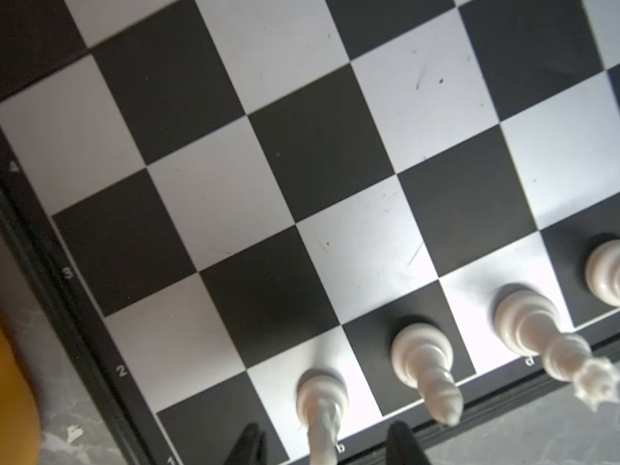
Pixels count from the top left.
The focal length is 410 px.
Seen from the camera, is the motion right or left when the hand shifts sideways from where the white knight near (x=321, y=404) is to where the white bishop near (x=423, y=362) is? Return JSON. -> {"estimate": "right"}
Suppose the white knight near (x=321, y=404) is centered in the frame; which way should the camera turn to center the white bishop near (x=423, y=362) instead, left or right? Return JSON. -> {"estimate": "right"}
